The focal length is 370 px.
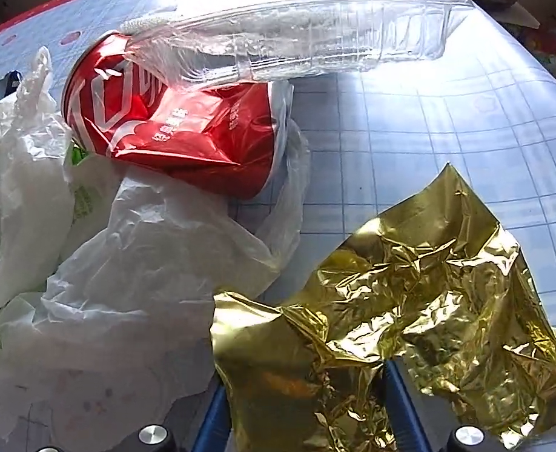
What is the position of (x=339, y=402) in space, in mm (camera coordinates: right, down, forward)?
(19, 54, 105)

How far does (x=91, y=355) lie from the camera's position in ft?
0.346

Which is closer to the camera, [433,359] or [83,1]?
[433,359]

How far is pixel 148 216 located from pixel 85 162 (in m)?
0.033

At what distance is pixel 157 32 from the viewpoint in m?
0.099

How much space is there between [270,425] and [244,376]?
19 millimetres

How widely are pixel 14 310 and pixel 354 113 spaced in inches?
7.75

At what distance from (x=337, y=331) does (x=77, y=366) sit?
0.090 meters

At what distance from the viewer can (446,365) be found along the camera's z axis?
11.4 cm

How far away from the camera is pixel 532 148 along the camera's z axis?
16.8 centimetres

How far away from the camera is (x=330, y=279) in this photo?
0.132 meters

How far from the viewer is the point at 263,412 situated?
10.2 cm

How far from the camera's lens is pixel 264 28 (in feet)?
0.336

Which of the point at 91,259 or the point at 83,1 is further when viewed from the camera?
the point at 83,1

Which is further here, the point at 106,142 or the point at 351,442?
the point at 106,142

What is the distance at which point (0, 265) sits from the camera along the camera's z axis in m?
0.110

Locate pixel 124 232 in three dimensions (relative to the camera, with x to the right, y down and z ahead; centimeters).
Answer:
(-5.1, 0.1, 11.6)

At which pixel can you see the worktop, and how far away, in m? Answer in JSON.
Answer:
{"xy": [521, 126], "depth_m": 0.177}
